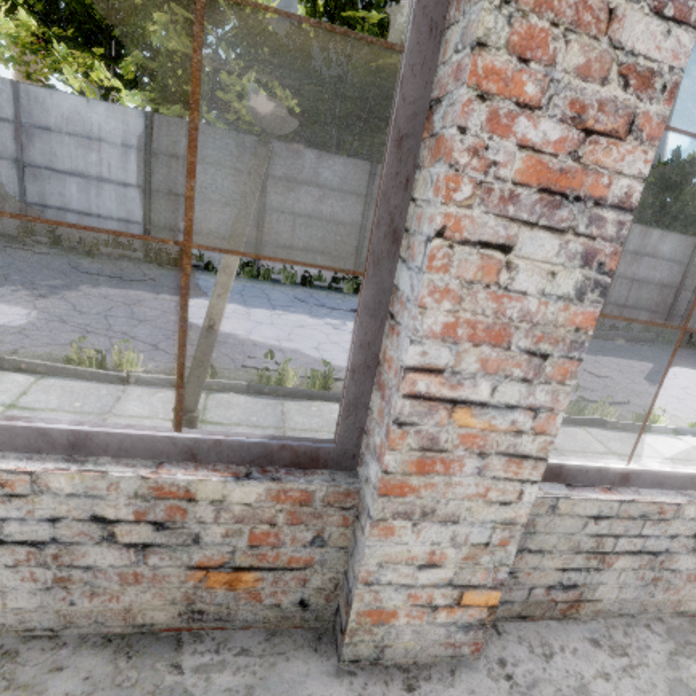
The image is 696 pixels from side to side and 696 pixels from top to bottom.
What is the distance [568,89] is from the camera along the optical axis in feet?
4.54

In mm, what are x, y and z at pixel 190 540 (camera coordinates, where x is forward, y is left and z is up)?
(1867, 569, -710)

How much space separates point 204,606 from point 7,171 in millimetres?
16013

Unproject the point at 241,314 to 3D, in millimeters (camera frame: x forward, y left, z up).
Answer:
(11452, 2236, 666)

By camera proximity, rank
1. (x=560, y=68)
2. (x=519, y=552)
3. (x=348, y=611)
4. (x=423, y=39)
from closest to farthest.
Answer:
(x=560, y=68) < (x=423, y=39) < (x=348, y=611) < (x=519, y=552)

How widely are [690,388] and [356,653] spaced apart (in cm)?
1348

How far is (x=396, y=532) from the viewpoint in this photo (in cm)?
175

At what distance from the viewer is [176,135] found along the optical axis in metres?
14.7

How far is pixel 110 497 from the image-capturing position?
5.81ft

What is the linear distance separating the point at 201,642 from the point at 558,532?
1541mm

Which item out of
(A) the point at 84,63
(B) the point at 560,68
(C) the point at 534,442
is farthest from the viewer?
(A) the point at 84,63

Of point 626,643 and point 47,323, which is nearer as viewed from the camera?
point 626,643

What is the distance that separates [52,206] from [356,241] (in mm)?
8272

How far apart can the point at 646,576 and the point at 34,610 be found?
8.61 ft

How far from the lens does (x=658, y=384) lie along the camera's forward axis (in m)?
12.0

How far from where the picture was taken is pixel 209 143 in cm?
1491

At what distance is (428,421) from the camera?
1630mm

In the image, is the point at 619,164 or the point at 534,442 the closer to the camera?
the point at 619,164

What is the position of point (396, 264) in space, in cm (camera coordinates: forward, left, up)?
(178, -17, 28)

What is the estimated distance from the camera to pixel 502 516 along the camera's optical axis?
1.80 m

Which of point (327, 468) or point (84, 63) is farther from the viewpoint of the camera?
point (84, 63)

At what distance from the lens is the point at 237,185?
604 inches

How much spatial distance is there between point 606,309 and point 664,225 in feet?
22.0
